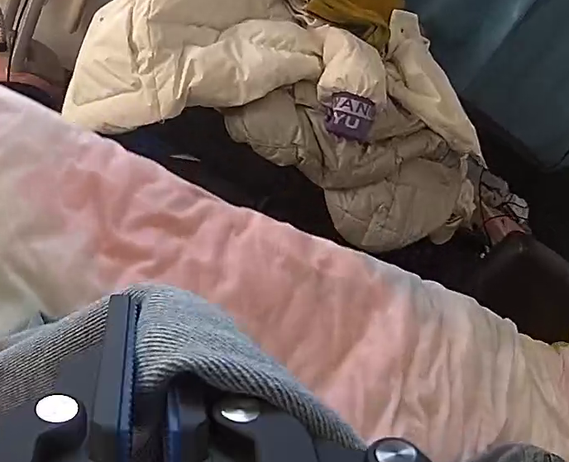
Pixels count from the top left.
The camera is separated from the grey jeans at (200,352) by 0.097 meters.
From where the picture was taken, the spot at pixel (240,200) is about 0.999 meters away.
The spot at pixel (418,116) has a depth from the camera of 0.968 meters.
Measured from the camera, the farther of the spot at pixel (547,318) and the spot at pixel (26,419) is the spot at pixel (547,318).
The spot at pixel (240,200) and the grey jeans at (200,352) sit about 0.909 meters from each other.
